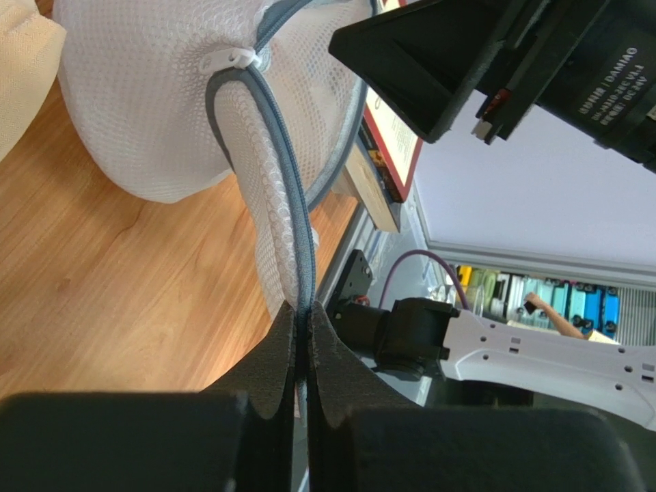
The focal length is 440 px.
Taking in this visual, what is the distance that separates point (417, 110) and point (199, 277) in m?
0.22

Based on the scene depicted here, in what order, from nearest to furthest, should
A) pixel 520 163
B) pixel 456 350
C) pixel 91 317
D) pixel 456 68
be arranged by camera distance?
pixel 456 68
pixel 91 317
pixel 456 350
pixel 520 163

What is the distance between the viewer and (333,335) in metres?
0.11

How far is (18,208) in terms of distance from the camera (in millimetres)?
228

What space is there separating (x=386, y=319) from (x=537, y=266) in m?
0.41

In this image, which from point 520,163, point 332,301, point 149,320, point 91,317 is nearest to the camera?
point 91,317

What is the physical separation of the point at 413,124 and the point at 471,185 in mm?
550

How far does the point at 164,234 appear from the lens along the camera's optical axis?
318 mm

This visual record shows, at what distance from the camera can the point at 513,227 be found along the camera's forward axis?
76.9cm

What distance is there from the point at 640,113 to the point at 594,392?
0.30m

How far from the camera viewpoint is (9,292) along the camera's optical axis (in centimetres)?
22.9

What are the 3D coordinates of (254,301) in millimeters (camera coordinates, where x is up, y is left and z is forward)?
(-53, 71, 421)

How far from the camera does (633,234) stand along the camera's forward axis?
2.250ft

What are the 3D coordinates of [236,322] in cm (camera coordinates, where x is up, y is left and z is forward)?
(-7.0, 8.4, 40.2)

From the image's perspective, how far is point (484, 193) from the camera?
72.9 centimetres

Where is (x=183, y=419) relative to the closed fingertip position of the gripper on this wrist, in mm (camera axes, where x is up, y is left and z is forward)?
(8, 2, -117)

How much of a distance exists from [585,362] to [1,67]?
1.528ft

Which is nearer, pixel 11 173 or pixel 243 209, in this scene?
pixel 11 173

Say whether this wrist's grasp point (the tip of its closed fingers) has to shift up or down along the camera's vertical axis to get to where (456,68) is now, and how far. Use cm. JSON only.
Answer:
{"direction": "up", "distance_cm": 10.0}

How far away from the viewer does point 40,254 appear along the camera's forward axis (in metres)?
0.24

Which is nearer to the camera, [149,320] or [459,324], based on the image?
[149,320]

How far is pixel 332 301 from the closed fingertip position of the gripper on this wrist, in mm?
403

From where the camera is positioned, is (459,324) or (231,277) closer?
(231,277)

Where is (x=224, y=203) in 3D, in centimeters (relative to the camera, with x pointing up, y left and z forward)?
(3.5, 8.7, 36.9)

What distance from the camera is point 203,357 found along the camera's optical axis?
14.48 inches

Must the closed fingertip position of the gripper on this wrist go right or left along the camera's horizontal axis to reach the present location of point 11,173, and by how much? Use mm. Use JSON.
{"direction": "left", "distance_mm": 158}

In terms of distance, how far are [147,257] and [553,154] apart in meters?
0.56
